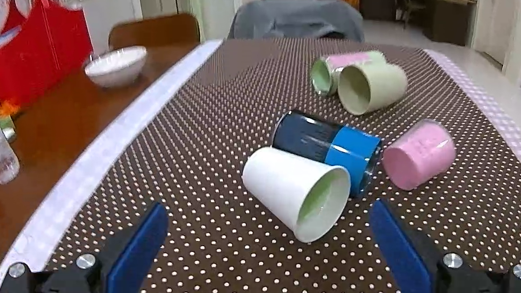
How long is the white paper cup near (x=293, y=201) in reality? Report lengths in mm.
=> Maybe 104 mm.
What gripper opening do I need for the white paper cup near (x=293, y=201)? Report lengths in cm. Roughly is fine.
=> I'd say 6 cm.
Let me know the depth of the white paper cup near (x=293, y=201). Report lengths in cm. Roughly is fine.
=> Roughly 22 cm from the viewpoint.
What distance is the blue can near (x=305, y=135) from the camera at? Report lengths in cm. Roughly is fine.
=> Maybe 31 cm.
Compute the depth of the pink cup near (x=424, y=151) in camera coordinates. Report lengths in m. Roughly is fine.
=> Roughly 0.28 m from the viewpoint.
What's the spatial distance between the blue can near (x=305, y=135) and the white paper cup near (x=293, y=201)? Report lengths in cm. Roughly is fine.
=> My estimate is 11 cm.
